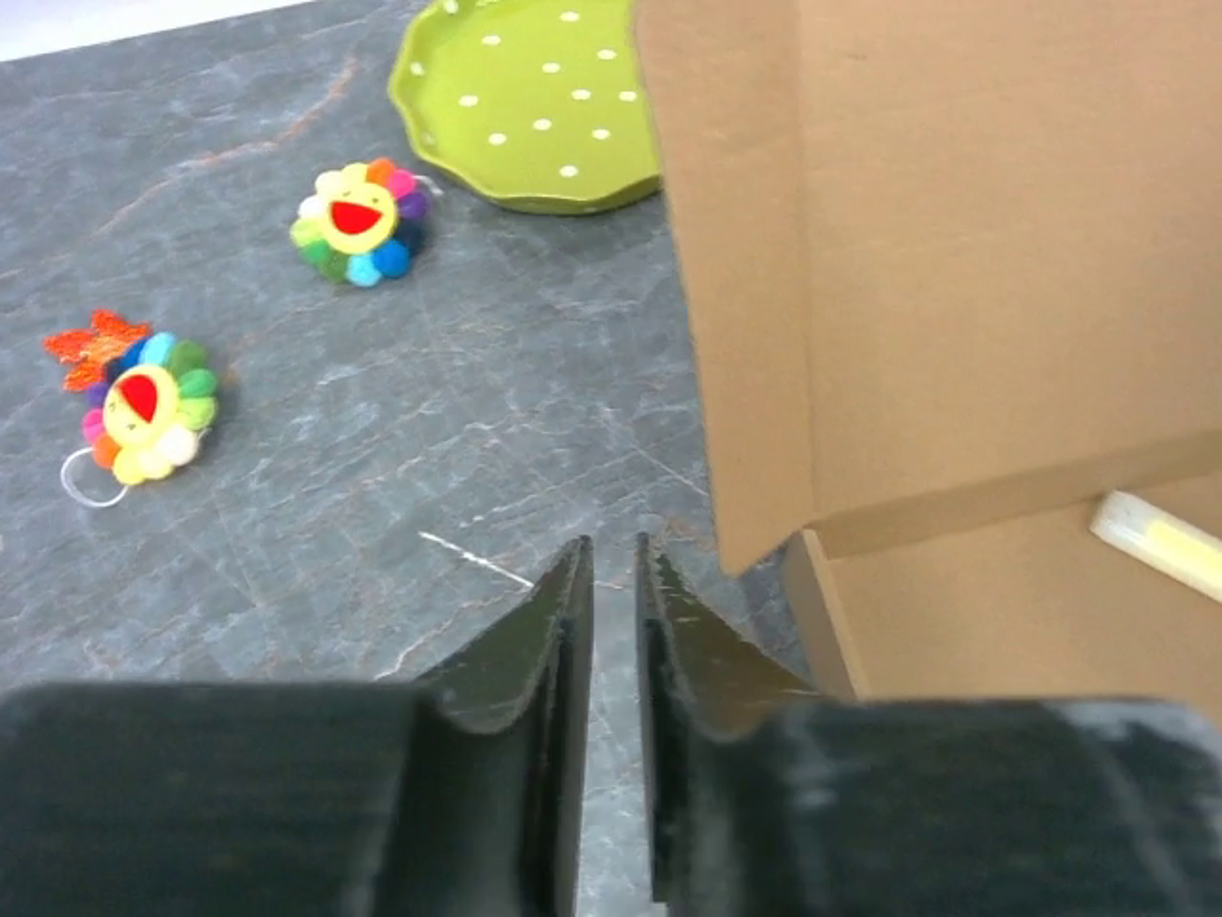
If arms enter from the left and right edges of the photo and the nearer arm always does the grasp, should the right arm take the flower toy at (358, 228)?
No
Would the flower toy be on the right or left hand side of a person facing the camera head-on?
Right
